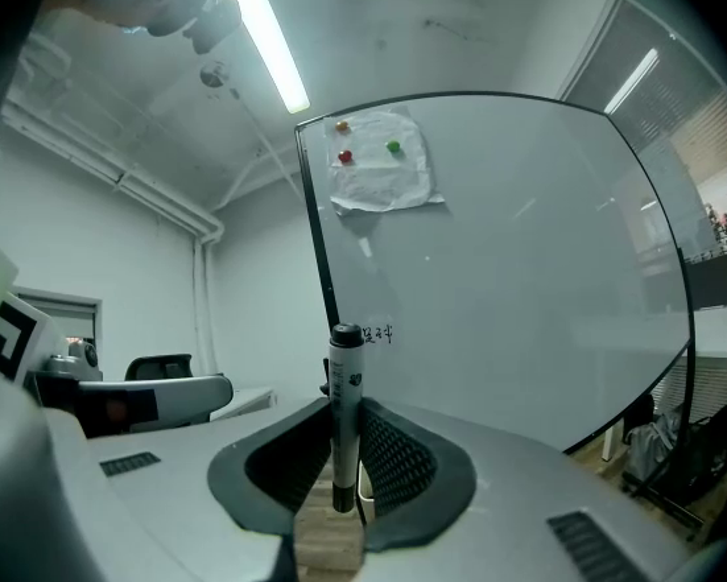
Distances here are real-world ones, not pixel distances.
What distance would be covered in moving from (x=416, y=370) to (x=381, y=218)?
26.6cm

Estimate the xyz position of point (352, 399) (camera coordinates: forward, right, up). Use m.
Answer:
(0.092, -0.005, -0.055)

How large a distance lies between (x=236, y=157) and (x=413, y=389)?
10.212 feet

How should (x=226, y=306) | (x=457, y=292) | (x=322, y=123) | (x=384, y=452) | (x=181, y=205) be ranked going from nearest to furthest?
(x=384, y=452) → (x=457, y=292) → (x=322, y=123) → (x=181, y=205) → (x=226, y=306)

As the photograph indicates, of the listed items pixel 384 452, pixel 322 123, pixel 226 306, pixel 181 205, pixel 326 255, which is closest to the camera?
pixel 384 452

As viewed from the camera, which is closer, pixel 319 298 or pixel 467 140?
pixel 467 140

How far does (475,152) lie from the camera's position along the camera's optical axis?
0.354 m

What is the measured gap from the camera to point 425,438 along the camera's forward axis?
0.202 ft

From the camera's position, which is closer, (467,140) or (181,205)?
(467,140)

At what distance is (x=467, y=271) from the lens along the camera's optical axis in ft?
1.051

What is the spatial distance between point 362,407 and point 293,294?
227.4 centimetres

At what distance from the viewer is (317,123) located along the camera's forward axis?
16.38 inches

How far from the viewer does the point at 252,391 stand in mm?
1888

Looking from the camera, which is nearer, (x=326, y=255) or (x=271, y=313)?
(x=326, y=255)

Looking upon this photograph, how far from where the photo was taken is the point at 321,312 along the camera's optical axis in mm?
2167

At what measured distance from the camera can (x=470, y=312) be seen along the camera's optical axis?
0.310 meters

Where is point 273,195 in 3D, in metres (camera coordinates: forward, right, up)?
(2.522, -1.239, 1.364)

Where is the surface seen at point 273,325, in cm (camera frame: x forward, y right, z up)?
(215.7, -104.6, -39.5)

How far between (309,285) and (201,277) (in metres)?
1.496

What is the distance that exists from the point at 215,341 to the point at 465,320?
9.126 feet

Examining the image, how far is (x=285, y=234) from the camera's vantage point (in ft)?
7.827

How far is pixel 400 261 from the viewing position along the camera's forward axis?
334 millimetres

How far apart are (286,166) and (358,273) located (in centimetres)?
267.7
